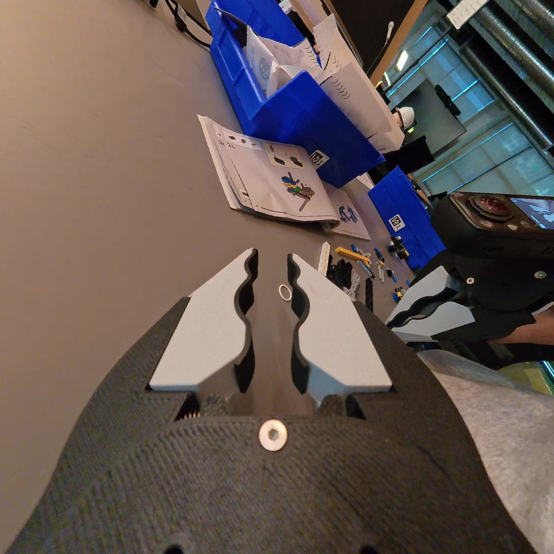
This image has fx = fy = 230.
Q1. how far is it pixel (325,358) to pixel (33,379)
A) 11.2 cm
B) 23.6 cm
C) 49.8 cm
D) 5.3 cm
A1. A)

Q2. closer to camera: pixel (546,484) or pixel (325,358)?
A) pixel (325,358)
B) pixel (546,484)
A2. A)

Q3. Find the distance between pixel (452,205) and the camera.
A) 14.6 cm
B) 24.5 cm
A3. A)

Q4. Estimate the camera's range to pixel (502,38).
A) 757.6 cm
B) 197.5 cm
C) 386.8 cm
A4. C)

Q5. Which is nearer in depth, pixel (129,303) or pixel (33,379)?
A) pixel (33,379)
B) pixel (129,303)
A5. A)

